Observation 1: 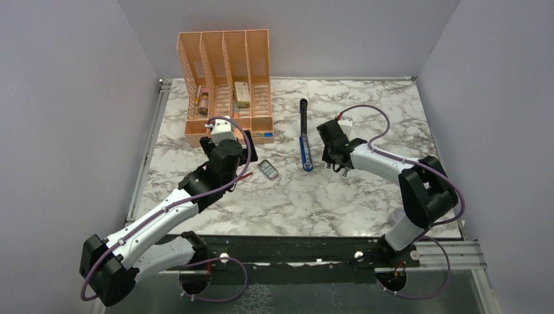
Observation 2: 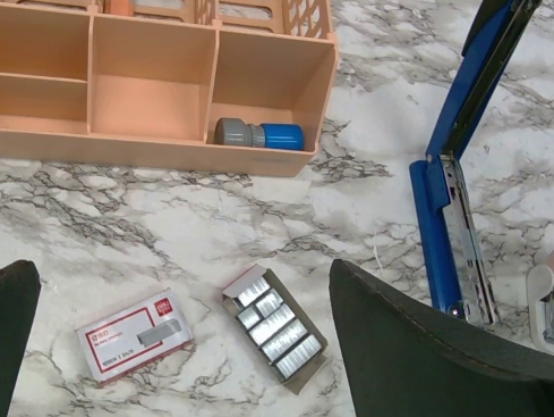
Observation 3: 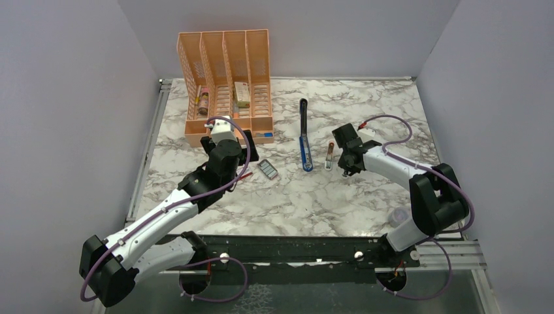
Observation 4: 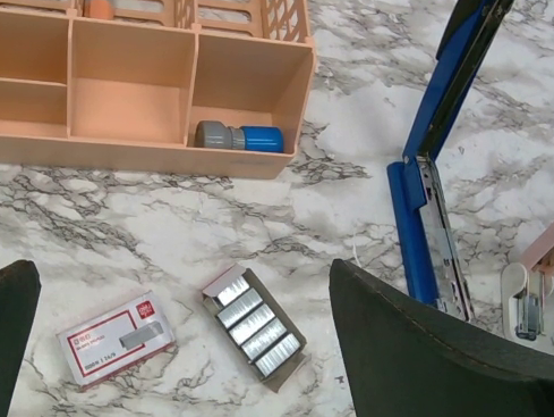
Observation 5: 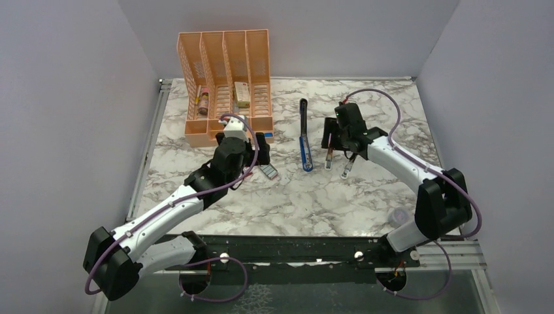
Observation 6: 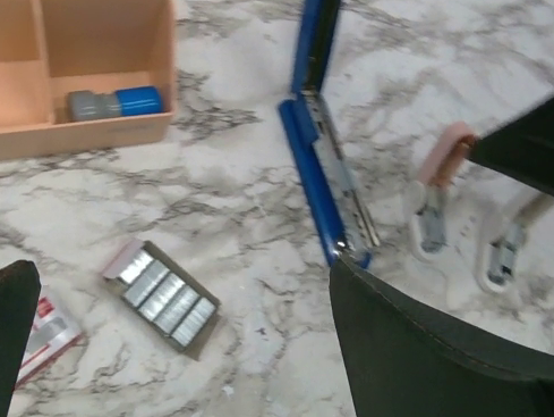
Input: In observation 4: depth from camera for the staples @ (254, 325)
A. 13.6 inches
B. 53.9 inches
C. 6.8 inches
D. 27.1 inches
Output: A.
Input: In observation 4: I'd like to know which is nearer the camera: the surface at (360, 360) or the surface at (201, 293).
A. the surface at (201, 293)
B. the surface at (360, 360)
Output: B.
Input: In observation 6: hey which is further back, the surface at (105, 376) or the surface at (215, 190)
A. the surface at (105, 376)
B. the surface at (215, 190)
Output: B.
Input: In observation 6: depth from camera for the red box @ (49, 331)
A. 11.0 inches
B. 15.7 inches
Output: A.
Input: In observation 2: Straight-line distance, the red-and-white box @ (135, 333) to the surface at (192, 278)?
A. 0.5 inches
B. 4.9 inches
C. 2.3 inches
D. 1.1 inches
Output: C.
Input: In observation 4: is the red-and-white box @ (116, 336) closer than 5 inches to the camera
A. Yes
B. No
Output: B.
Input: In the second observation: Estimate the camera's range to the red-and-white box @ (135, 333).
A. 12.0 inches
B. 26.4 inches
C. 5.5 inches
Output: A.
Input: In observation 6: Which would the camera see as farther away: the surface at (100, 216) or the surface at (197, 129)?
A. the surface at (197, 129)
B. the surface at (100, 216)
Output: A.
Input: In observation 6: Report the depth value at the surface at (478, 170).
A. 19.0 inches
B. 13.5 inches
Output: A.
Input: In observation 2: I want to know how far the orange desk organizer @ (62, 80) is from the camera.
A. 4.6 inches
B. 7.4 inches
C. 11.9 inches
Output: C.
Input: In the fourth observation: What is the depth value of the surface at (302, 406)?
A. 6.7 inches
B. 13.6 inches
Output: B.
